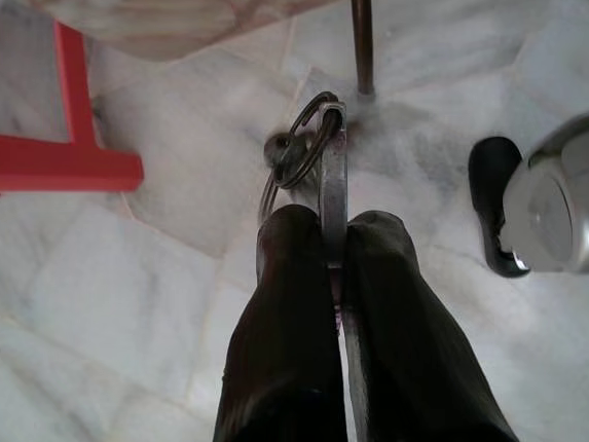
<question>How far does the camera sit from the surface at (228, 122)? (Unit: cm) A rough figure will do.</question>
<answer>66 cm</answer>
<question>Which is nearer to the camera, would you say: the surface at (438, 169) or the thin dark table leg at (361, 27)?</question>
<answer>The thin dark table leg at (361, 27)</answer>
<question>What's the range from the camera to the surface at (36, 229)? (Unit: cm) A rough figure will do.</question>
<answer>78 cm</answer>
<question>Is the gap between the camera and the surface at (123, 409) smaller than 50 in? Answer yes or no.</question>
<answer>Yes</answer>
